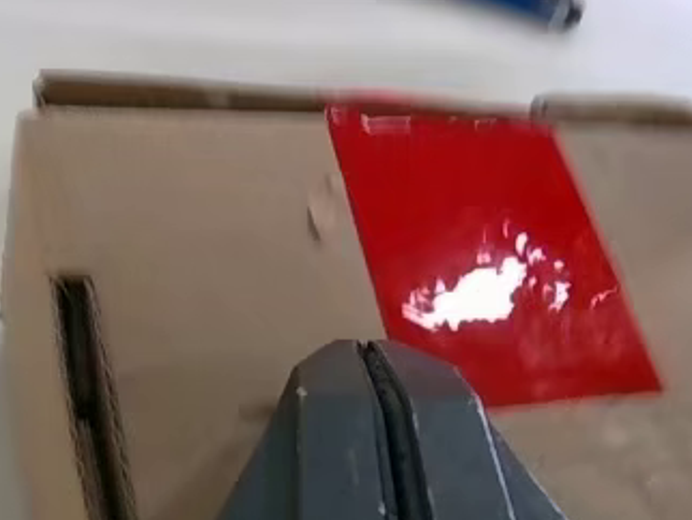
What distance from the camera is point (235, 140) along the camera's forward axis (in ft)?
0.401

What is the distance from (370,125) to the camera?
135 millimetres

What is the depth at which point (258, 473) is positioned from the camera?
73mm

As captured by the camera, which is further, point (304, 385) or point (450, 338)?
point (450, 338)

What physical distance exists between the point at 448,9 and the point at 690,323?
0.141 meters

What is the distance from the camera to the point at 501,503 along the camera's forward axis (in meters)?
0.065

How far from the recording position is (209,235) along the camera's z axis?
0.111 meters

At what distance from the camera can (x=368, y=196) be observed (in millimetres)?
126

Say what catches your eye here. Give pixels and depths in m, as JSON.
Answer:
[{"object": "red tape", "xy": [491, 246], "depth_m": 0.129}]

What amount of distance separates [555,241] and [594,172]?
20 millimetres

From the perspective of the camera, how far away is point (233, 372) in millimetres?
101

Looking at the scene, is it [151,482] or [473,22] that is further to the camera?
[473,22]

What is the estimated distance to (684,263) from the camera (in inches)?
5.57

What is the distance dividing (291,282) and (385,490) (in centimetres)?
4.9

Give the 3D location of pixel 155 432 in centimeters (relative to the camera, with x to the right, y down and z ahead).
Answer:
(-2.1, 1.9, 9.3)

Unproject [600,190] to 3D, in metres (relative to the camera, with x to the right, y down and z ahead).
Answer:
(0.043, -0.012, 0.145)

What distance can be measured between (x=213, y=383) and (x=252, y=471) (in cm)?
2.7

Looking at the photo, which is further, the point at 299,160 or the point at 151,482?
the point at 299,160
